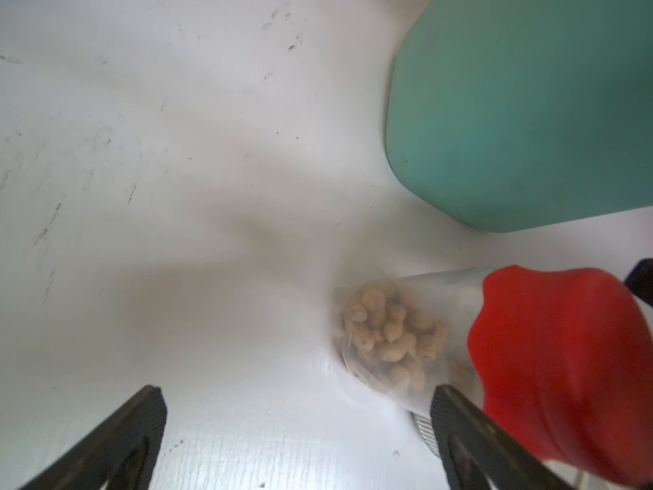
Horizontally speaking, is the mint-green bin @ (544,106) right of the tool tip? (yes/no) yes
Horizontally speaking, is the moldy peanuts @ (390,334) right of the tool tip? (yes/no) yes
vertical offset of the mint-green bin @ (544,106) from the tool axis in the gripper's frame? Measure in m. No need to be exact. Count up as positive. 0.08
Depth of the moldy peanuts @ (390,334) from the viewer? Measure in m. No need to be exact. 0.15
how far ahead of the gripper tips is the mint-green bin @ (544,106) along its axis
Measure in m. No need to be exact. 0.10
